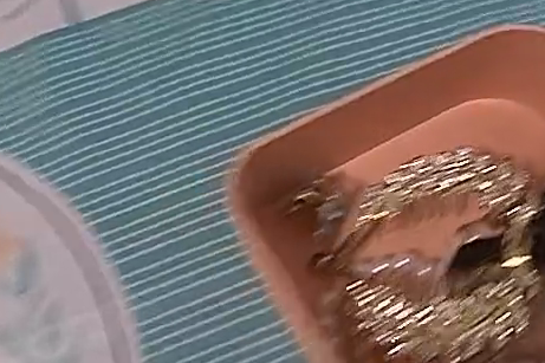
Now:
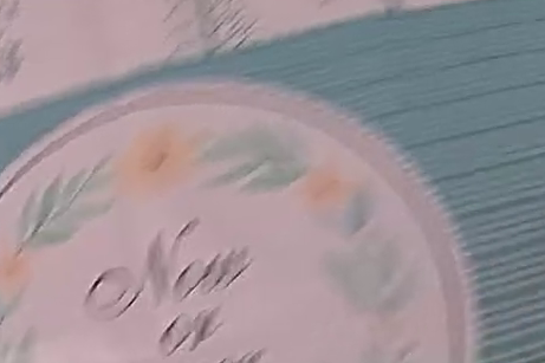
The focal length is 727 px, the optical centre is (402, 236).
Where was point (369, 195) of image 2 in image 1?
[36, 252]
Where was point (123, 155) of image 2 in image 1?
out of view
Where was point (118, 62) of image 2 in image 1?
out of view
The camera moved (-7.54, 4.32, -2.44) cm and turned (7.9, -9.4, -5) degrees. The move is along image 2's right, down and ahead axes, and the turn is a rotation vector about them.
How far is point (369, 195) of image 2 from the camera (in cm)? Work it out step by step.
In image 1: (36, 252)
Lens distortion: too large to triangulate
Estimated depth ≈ 26.6 cm
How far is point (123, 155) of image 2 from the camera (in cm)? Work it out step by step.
In image 1: out of view, so can't triangulate
Estimated depth ≈ 26.9 cm
